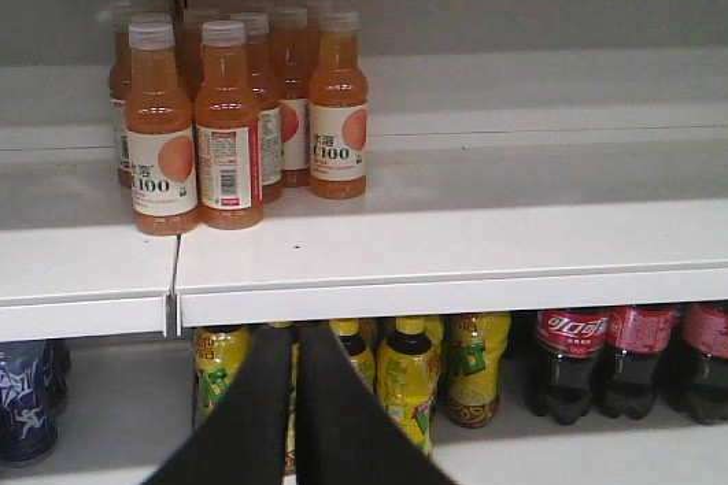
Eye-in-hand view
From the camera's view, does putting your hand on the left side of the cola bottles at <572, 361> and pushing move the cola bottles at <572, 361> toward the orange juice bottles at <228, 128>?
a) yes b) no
b) no
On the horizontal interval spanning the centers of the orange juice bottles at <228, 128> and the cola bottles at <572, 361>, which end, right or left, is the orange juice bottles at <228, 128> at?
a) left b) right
a) left
